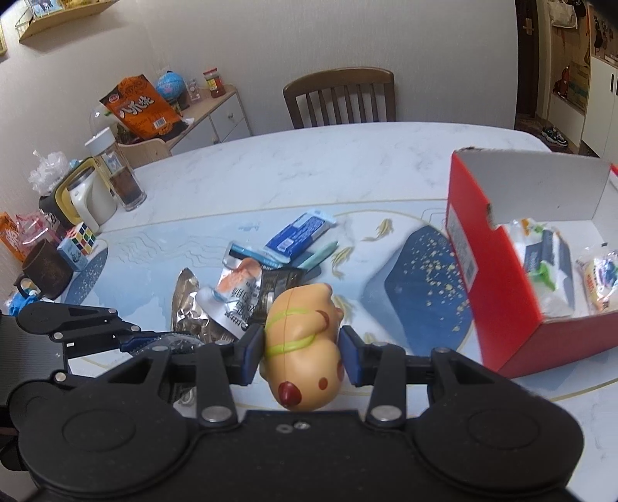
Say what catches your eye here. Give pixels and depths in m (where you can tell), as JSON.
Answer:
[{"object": "white pitcher", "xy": [91, 201], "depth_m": 0.524}, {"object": "glass jar", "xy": [116, 170]}, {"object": "mug", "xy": [47, 267]}, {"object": "puzzle cube", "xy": [82, 240], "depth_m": 0.492}, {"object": "wooden chair", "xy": [353, 77], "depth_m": 0.954}, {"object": "box", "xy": [503, 271], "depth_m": 0.177}]

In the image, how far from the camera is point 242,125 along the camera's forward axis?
118.6 centimetres

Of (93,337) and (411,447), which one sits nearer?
(411,447)

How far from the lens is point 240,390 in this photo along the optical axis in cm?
25.5

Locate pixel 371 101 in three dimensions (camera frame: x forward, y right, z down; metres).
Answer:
(1.045, 0.290, -0.681)

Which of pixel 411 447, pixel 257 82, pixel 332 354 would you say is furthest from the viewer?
pixel 257 82

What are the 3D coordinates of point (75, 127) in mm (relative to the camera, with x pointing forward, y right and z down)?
(657, -759, -458)

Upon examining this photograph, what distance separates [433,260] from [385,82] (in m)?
0.96

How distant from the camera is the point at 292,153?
1.819 feet

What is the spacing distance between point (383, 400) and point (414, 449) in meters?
0.02

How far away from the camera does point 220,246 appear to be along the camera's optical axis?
0.41 m

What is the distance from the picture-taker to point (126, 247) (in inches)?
18.79

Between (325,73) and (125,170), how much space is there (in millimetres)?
838

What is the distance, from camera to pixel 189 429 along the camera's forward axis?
0.160 feet

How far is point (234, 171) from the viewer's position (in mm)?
558

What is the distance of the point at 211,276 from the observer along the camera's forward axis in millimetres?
369

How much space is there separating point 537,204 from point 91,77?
1294 millimetres

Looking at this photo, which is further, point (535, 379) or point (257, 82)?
point (257, 82)
